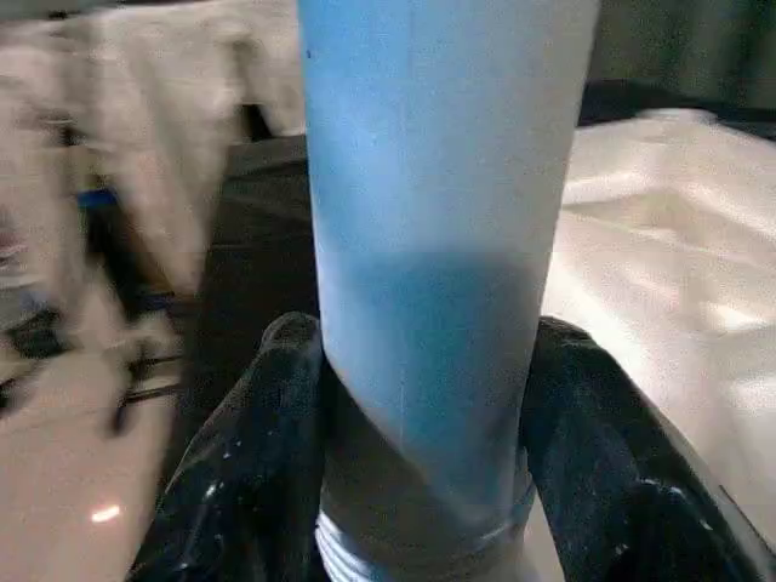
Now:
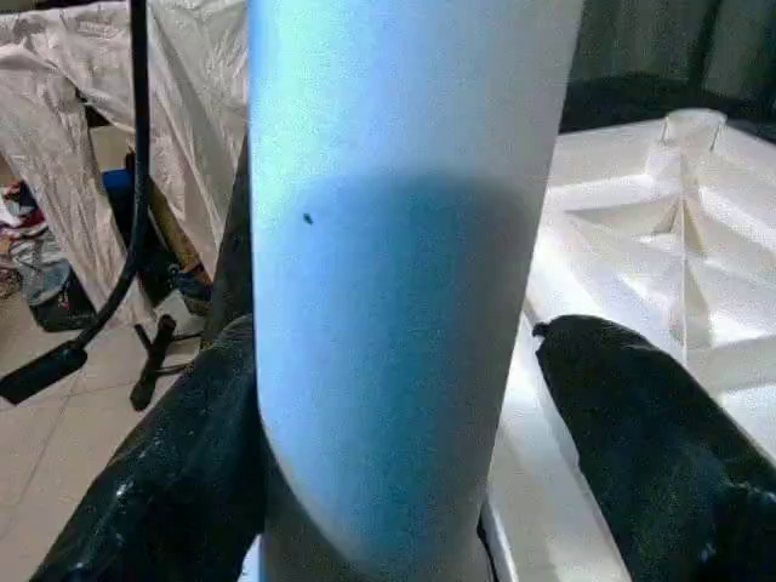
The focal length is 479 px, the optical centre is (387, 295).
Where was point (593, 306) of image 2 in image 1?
[596, 296]
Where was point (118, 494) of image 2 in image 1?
on the gripper
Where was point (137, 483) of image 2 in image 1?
on the gripper
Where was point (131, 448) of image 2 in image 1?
on the gripper
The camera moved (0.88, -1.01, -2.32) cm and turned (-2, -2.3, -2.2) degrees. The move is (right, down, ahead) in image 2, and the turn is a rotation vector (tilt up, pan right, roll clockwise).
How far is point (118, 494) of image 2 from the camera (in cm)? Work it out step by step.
Same point in image 1: it moves with the camera, so can't triangulate
Depth ≈ 5.9 cm
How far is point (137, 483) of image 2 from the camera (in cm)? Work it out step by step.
Same point in image 1: it moves with the camera, so can't triangulate
Depth ≈ 6.0 cm
